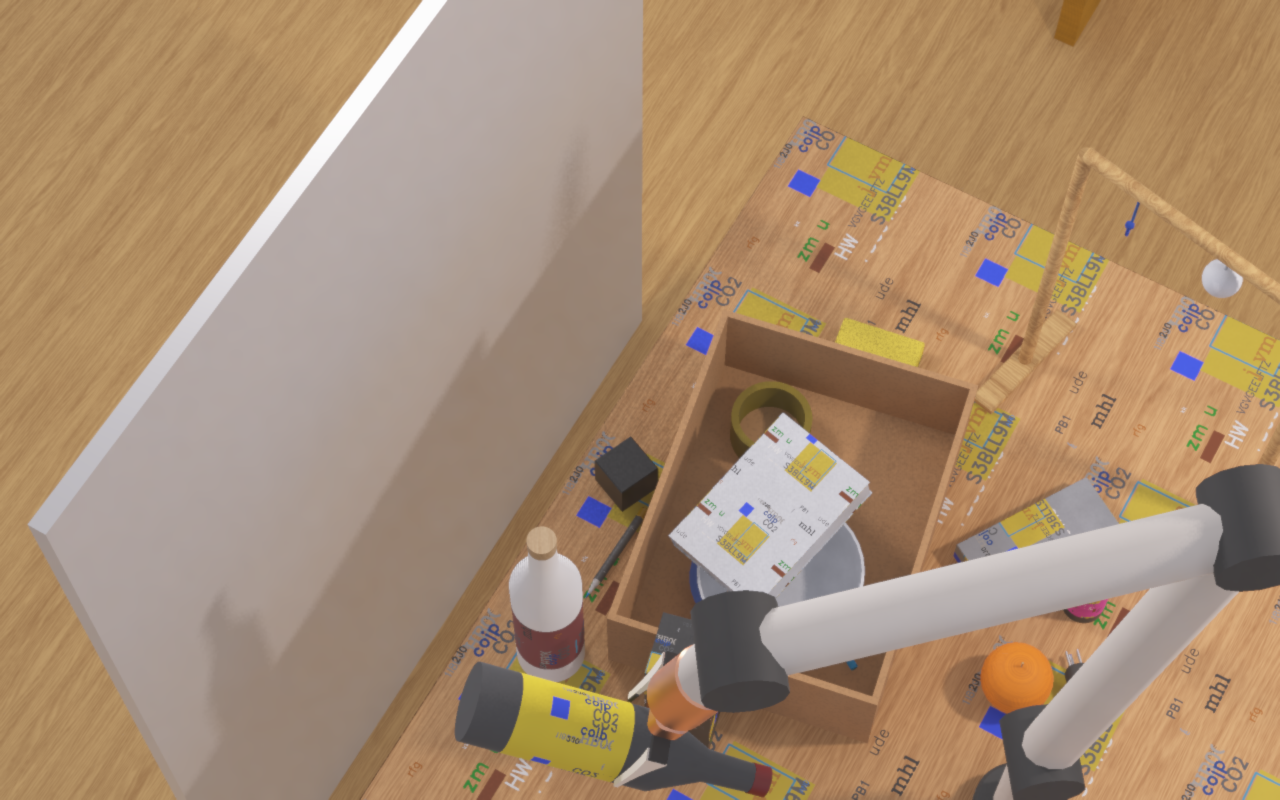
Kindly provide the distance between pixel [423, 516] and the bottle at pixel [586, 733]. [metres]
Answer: roughly 1.00 m
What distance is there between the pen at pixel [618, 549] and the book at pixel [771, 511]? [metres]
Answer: They're about 0.20 m apart.
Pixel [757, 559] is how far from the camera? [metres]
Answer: Close to 2.61 m.
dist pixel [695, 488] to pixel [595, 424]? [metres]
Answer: It comes to 0.89 m.
